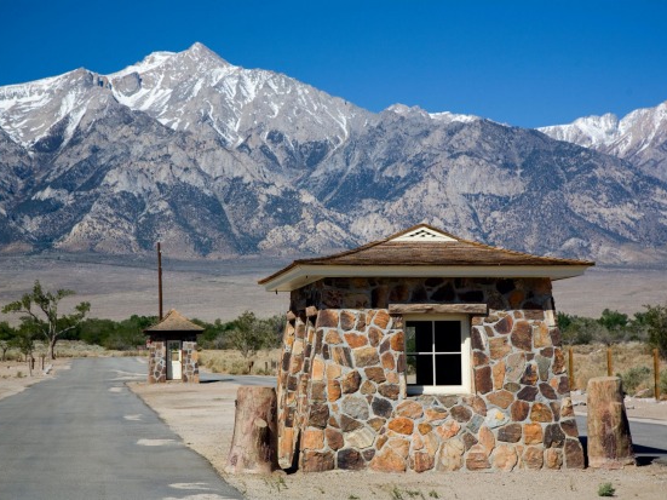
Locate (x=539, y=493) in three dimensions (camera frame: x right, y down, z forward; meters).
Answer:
(2.55, 3.01, 12.76)

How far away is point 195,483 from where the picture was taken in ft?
44.5

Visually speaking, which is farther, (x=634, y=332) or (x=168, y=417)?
(x=634, y=332)

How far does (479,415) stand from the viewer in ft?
46.7

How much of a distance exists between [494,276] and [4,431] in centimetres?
1201

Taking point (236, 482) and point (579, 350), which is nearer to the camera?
point (236, 482)

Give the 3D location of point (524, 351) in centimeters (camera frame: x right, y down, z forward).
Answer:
(268, 143, 1444)

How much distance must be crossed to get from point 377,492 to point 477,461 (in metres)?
2.04

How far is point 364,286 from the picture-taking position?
14.2 metres

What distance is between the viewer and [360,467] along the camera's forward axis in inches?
547

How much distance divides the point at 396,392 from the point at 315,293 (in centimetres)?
187

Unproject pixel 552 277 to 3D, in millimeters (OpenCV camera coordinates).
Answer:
(3164, 402, 14876)

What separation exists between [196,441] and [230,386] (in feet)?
68.3

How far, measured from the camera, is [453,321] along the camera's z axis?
14879 millimetres

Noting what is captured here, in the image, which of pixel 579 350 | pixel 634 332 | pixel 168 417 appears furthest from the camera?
pixel 634 332

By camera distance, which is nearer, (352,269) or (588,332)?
(352,269)

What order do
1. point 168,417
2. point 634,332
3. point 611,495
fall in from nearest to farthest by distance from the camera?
point 611,495 < point 168,417 < point 634,332

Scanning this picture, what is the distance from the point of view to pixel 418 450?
1407 cm

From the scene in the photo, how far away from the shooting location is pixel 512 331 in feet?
47.4

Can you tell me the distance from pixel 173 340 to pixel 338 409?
32.2 meters

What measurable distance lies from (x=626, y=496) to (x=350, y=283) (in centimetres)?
449

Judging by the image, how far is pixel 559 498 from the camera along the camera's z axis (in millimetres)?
12432

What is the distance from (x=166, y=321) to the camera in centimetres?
4443
